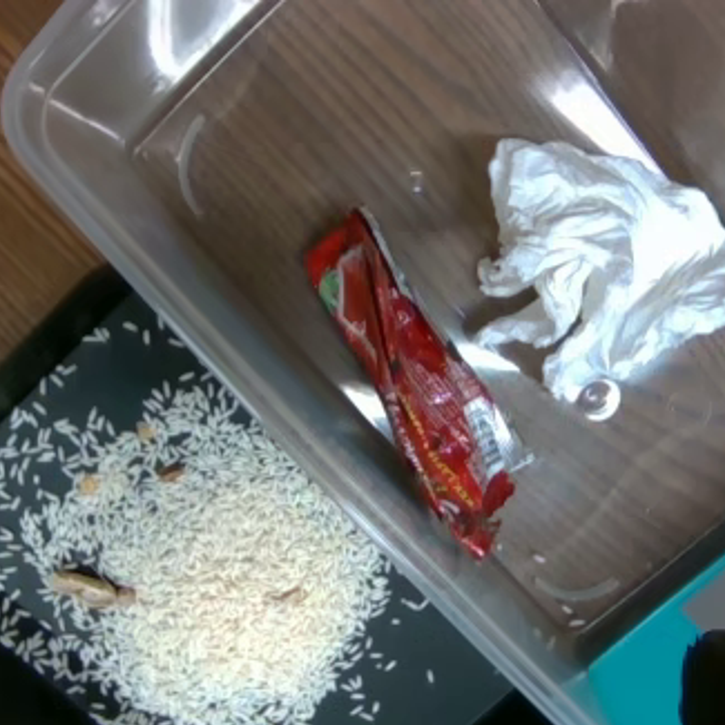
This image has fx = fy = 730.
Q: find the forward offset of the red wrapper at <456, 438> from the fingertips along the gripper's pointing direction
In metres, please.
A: 0.184 metres
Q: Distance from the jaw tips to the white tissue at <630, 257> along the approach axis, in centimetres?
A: 17.3 centimetres
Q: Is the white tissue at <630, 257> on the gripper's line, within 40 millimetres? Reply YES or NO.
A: NO
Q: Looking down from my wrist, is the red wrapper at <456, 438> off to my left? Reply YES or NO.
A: NO
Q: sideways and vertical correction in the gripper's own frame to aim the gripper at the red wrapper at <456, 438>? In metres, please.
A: 0.045 metres to the right and 0.068 metres down
